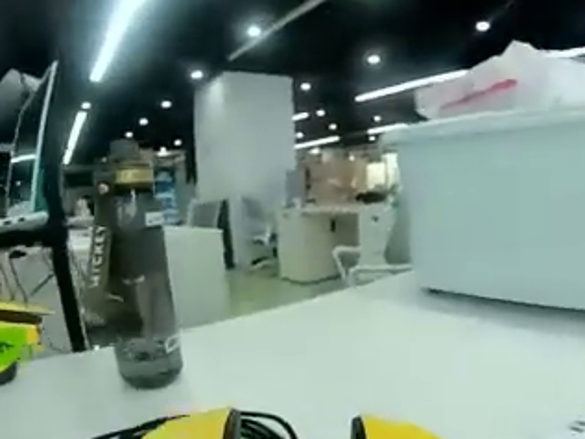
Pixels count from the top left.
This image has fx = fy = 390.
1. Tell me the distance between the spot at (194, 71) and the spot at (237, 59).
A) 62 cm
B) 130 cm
A
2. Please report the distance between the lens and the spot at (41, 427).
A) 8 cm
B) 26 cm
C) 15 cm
B
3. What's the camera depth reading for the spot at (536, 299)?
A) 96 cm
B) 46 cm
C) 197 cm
B
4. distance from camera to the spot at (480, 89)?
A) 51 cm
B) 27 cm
A
